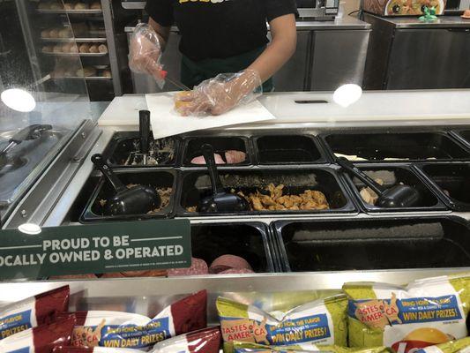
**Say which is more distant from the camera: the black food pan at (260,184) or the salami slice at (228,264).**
black food pan

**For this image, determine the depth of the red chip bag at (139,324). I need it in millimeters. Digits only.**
762

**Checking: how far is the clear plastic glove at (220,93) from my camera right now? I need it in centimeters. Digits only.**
132.0

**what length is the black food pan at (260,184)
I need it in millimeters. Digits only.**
323

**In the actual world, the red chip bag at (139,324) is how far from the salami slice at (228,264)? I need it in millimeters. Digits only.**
213

